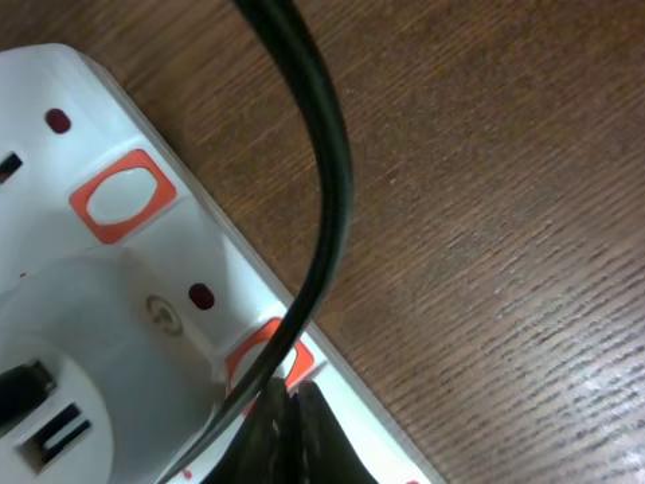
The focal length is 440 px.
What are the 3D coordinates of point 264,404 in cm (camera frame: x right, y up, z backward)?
(-1.1, -2.9, -7.9)

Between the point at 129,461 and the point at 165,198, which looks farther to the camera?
the point at 165,198

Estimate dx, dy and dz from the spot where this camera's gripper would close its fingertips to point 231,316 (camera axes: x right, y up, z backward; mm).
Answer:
(-17, 16, -14)

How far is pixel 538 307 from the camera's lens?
130 mm

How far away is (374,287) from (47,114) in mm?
99

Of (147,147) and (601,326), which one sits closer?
(147,147)

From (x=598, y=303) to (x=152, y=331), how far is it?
122mm

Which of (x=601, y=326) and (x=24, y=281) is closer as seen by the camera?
(x=24, y=281)

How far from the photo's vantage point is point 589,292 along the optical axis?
0.426 feet

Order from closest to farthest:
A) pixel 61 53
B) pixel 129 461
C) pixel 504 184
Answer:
pixel 129 461, pixel 61 53, pixel 504 184

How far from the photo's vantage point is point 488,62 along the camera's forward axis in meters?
0.126

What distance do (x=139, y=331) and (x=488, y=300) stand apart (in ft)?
0.317

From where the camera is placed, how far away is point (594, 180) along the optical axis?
12.8cm

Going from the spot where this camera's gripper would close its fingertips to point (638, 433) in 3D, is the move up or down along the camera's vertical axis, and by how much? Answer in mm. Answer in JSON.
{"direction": "down", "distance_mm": 21}

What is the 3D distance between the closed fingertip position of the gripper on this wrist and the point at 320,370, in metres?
0.018

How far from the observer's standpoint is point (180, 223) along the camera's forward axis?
0.350 feet

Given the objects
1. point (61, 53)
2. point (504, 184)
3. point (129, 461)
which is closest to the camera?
point (129, 461)

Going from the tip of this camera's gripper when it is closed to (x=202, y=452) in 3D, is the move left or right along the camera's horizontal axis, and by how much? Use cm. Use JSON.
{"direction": "left", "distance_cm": 2.4}

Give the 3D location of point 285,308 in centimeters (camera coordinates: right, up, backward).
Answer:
(-0.9, -1.7, -11.0)

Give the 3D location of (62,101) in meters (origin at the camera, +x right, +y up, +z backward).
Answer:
(-0.065, 0.035, -0.105)

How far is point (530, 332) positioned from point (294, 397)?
3.08 inches

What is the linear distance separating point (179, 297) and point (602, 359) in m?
0.121

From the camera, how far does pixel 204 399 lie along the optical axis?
94 millimetres

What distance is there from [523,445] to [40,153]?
0.157 meters

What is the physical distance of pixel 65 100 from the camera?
10.5 centimetres

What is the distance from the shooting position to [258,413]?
0.075m

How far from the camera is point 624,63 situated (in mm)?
126
